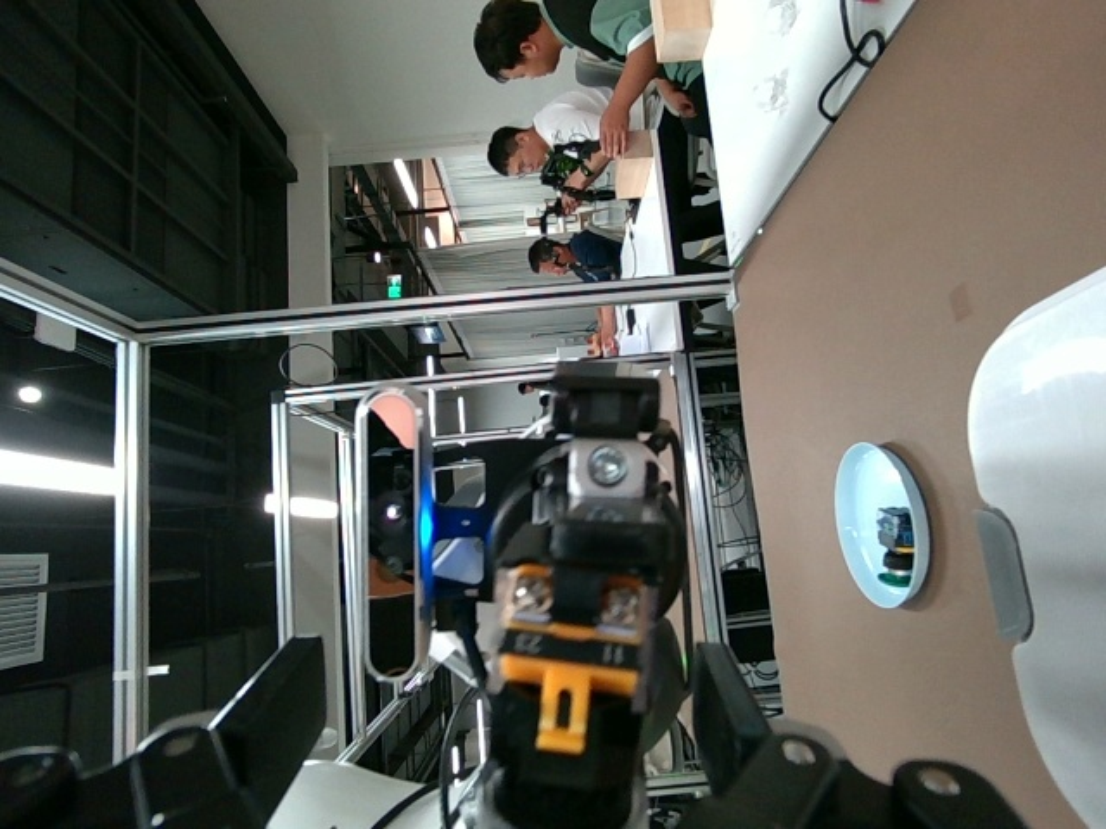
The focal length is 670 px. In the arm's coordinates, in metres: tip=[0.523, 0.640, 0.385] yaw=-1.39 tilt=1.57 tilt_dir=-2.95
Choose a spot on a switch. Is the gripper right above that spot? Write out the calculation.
Switch: at (579, 664)
Going straight down, the gripper lands at: (640, 648)
Offset right in the picture ≈ -0.002 m
Offset up in the picture ≈ 0.007 m (measured in the arm's xy plane; from this camera angle, the point appears below the landing spot)
Picture right, in the arm's axes = (cos(yaw), sin(yaw)) = (cos(-1.39), sin(-1.39)) = (0.180, -0.984)
Picture up, in the arm's axes = (-sin(yaw), cos(yaw)) = (0.984, 0.180)
Move = offset right × picture right + offset up × picture up = -0.002 × (0.180, -0.984) + 0.007 × (0.984, 0.180) = (0.007, 0.003) m
Goal = tip + move = (0.523, 0.640) + (0.007, 0.003) = (0.530, 0.643) m
Length of the move = √(0.007² + 0.003²) = 0.008 m
Lined up (within 0.02 m)? 0.008 < 0.02, so yes
